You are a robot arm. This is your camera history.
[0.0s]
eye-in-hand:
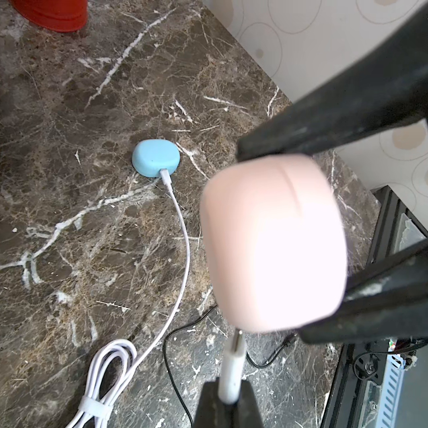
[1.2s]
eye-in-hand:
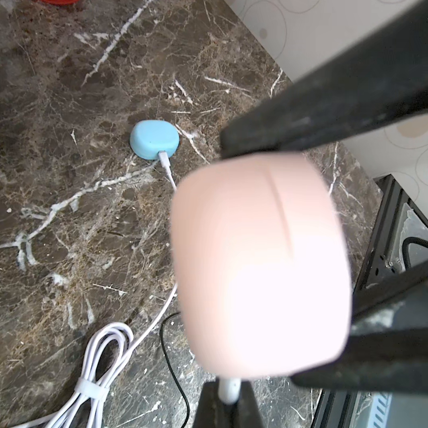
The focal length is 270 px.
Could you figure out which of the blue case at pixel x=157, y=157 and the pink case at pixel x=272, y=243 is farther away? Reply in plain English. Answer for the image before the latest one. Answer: The blue case is the farther one.
